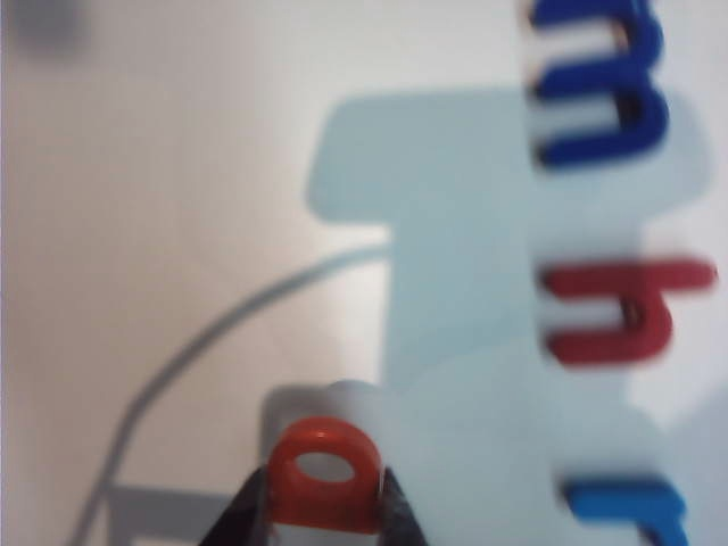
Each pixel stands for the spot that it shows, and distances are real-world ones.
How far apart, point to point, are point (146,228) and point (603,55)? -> Somewhere around 0.111 m.
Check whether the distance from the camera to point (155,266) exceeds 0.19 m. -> no
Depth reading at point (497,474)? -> 0.122 m from the camera.
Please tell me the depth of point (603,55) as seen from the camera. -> Around 0.108 m.
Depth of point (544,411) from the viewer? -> About 0.119 m from the camera.
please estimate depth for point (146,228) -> It's roughly 0.128 m from the lens.
